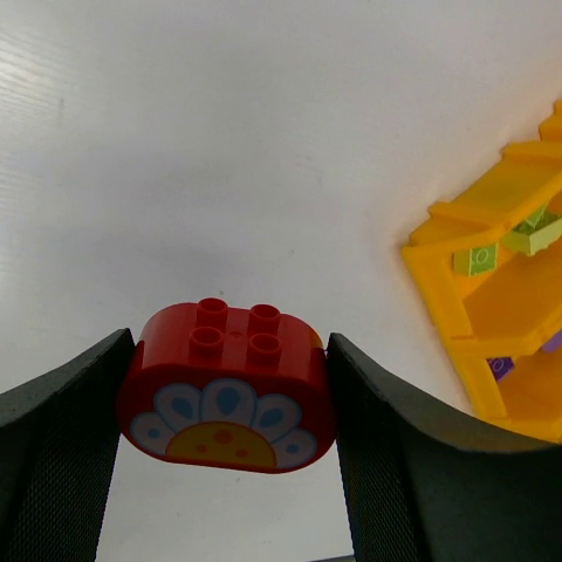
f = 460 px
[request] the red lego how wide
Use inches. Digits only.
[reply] 2.1
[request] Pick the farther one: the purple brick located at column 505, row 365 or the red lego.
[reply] purple brick
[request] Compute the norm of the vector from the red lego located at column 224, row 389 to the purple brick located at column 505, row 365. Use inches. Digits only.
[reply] 17.3
